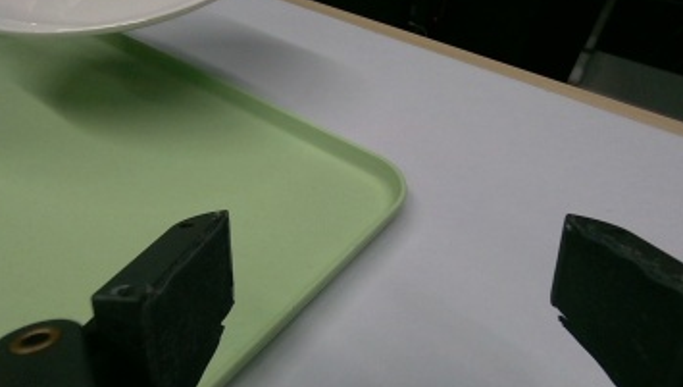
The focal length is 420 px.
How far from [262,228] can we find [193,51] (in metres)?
0.24

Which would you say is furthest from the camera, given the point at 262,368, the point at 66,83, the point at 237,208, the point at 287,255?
the point at 66,83

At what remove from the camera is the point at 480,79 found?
0.39 meters

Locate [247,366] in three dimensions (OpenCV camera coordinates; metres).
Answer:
(-0.038, 0.071, 0.170)

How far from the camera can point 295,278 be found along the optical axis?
200 mm

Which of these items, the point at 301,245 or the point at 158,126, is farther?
the point at 158,126

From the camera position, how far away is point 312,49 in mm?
409

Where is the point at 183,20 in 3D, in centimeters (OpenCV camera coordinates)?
(-16.4, -18.1, 44.2)

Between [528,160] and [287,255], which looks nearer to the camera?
[287,255]

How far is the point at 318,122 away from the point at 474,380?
0.681ft

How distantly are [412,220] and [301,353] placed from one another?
103 millimetres

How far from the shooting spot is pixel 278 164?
0.26 metres

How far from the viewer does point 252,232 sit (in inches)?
8.69

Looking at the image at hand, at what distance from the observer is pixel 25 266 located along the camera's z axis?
19.7cm

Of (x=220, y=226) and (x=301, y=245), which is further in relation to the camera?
(x=301, y=245)

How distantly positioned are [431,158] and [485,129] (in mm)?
67

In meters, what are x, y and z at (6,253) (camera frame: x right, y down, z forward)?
(-0.160, 0.029, 0.201)

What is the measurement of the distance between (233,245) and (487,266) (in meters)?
0.13

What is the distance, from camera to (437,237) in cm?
23.4

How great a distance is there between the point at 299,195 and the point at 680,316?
0.20 metres

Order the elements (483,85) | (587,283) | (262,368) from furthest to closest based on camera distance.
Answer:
(483,85), (262,368), (587,283)

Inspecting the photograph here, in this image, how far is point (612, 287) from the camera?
78 mm

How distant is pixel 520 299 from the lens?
0.20m
